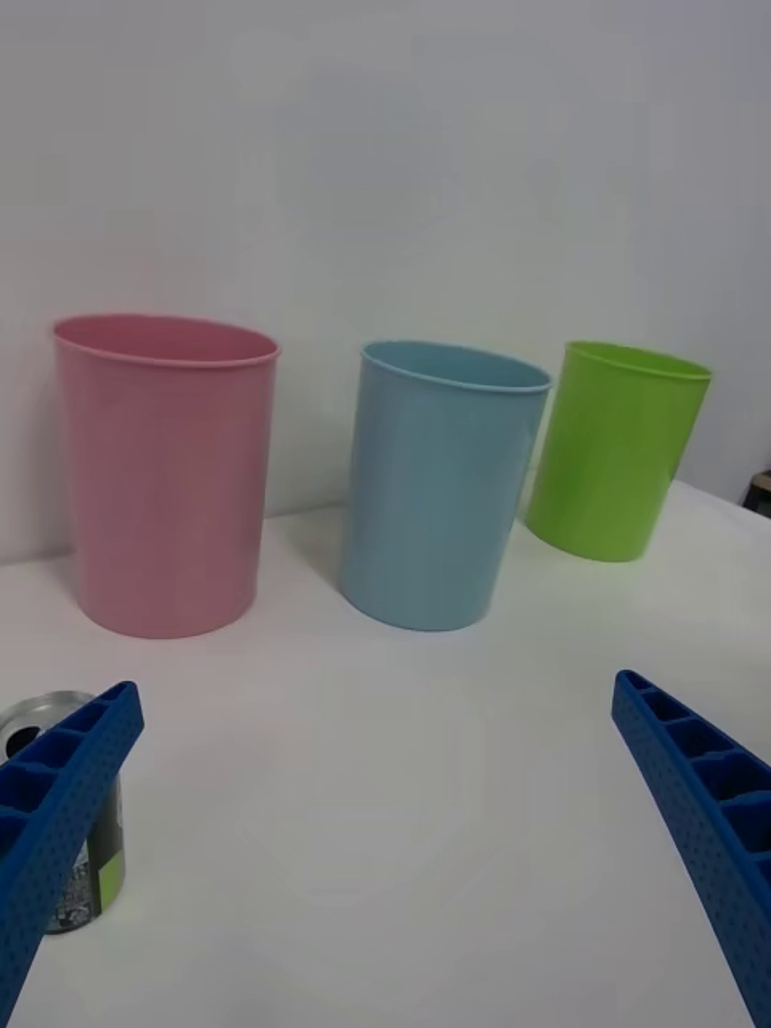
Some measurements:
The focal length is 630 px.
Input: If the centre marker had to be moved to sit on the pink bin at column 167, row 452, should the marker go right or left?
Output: left
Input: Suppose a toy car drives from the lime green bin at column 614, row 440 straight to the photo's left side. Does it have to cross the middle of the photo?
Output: yes
